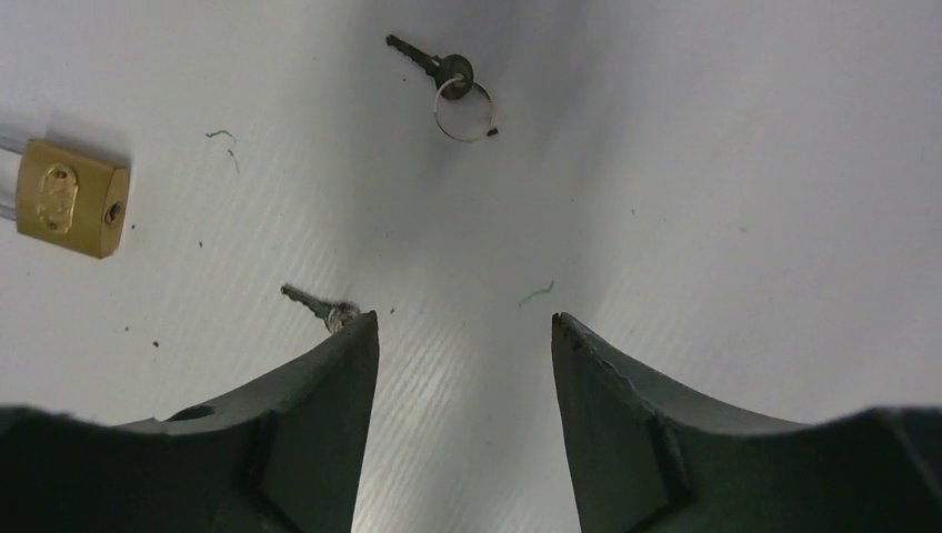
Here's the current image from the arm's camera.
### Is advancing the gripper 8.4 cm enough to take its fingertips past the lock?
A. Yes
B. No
A.

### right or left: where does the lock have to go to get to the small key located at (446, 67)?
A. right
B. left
A.

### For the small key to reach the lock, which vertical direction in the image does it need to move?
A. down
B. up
A.

